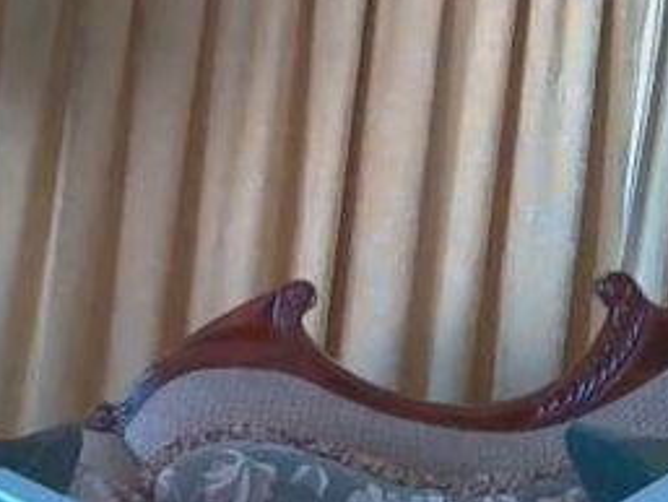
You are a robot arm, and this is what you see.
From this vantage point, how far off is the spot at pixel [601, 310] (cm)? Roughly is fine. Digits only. 234
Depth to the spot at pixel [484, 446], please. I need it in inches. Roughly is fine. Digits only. 69
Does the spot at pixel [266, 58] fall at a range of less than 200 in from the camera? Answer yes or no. yes
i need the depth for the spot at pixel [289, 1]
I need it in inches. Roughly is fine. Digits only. 91
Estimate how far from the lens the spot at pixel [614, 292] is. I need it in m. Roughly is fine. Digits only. 1.80
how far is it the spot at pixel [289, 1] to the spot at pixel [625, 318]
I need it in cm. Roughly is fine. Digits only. 104
